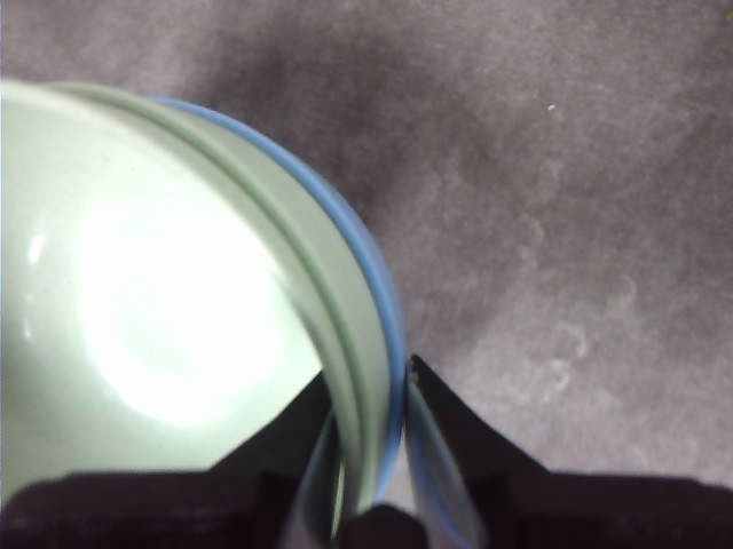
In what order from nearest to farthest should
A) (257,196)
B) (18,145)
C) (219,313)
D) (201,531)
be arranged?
(201,531) < (257,196) < (18,145) < (219,313)

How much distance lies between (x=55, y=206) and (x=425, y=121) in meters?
0.111

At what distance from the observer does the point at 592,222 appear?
16.3 cm

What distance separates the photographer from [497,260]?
6.71 inches

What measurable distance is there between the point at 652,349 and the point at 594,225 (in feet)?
0.142

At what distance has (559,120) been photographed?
162 mm

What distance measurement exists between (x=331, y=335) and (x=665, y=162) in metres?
0.122

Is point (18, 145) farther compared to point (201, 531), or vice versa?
point (18, 145)

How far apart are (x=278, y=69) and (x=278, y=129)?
0.066ft

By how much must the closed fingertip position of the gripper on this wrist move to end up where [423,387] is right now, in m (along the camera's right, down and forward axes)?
(0.010, -0.001, -0.021)

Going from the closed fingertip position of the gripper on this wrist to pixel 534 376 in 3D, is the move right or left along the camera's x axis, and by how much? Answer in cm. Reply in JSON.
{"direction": "right", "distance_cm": 5.3}

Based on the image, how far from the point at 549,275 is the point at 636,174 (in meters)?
0.040

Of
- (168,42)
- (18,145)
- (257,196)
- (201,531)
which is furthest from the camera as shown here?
(168,42)

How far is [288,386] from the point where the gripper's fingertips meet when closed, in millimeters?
33

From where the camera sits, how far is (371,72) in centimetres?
17.1

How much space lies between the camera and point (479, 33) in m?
0.163

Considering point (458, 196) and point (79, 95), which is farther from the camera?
point (458, 196)

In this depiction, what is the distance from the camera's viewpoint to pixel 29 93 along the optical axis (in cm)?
10.3

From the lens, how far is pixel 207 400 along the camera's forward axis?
15.9cm

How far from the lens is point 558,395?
172mm

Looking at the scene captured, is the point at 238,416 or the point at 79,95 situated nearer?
the point at 79,95

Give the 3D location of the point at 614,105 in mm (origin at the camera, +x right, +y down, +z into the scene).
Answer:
(73, -51, 158)

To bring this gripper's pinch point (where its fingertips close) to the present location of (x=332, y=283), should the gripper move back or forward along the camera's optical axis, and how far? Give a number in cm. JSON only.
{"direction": "back", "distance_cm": 3.0}

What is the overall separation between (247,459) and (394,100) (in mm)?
127

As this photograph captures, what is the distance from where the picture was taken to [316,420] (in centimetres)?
9.6

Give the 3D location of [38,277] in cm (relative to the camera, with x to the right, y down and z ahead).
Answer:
(-9.6, 0.1, 14.7)

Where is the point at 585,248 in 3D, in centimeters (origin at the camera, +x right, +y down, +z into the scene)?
(6.7, -0.8, 16.5)
